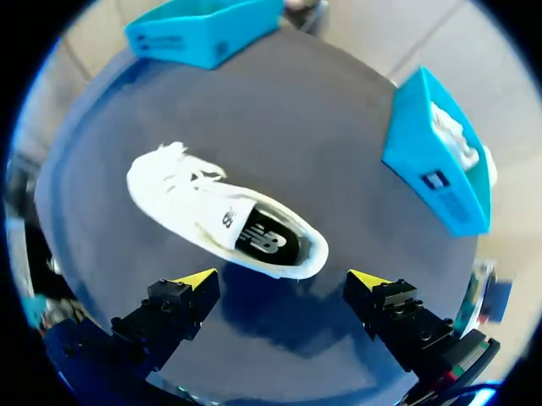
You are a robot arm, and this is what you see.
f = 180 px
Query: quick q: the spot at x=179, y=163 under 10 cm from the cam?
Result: Nope.
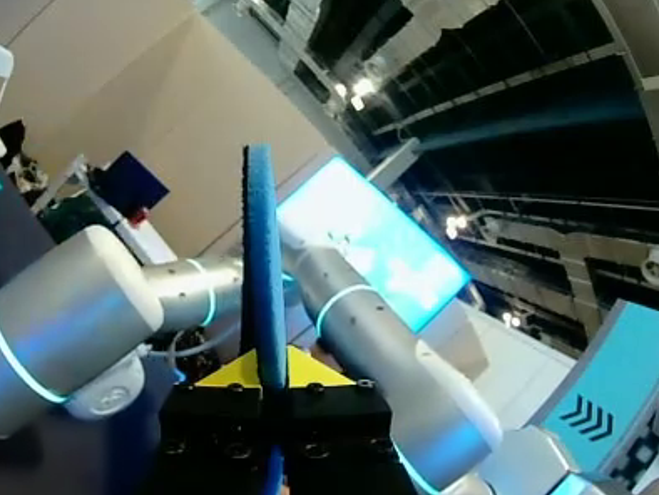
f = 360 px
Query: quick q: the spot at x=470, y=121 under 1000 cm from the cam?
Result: Yep.
